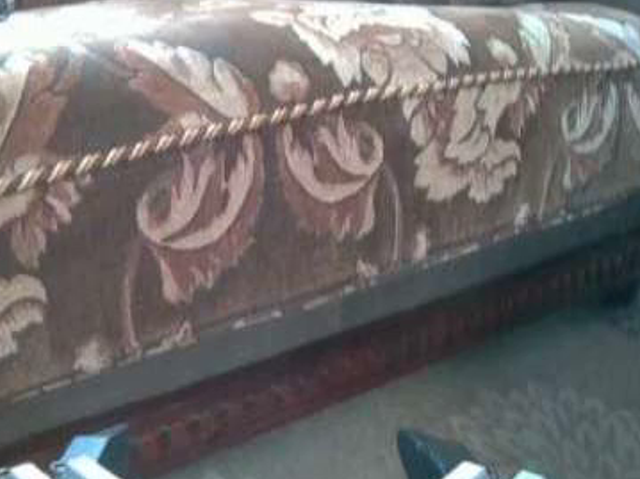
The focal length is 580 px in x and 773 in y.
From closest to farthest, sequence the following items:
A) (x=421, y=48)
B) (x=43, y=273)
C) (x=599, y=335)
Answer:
(x=43, y=273), (x=421, y=48), (x=599, y=335)

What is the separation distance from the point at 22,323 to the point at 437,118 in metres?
0.482

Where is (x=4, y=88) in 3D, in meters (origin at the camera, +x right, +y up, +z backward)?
(-0.267, 0.097, -0.461)

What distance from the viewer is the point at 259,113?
0.571m

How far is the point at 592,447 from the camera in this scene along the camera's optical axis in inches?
39.60

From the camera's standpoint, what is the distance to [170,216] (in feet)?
1.725

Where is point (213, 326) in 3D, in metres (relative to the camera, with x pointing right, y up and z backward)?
(-0.110, -0.066, -0.581)

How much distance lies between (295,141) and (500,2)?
1.868 ft

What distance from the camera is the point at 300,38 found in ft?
2.117

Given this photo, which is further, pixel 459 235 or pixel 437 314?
pixel 437 314

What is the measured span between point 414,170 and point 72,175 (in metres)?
0.386

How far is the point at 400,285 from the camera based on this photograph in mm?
870

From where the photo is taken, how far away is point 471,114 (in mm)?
735

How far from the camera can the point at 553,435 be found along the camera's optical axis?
3.330ft

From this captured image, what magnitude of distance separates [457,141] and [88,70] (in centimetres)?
43.2

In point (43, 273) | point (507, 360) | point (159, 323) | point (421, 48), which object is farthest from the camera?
point (507, 360)

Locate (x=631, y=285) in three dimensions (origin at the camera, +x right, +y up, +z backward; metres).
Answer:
(0.667, -0.076, -1.362)

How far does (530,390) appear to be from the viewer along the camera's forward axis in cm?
109.3

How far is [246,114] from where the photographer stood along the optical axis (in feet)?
1.849

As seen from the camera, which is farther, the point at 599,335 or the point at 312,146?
the point at 599,335

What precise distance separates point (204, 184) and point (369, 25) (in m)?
0.289

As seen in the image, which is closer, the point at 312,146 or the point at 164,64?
the point at 164,64

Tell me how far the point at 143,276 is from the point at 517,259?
715 mm
